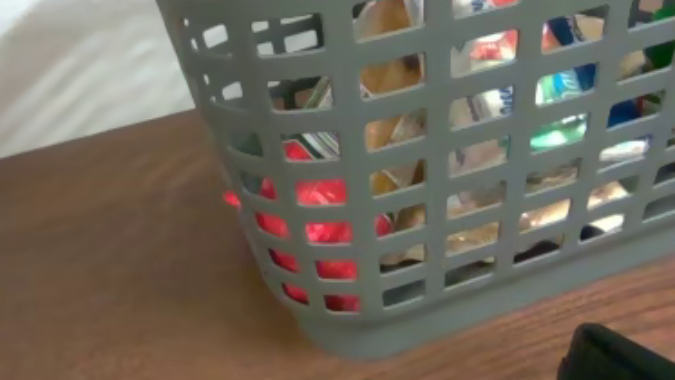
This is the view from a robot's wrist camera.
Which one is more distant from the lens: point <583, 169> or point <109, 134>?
point <109, 134>
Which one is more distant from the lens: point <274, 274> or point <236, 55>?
point <274, 274>
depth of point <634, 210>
31.0 cm
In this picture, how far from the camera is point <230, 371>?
31.9 cm
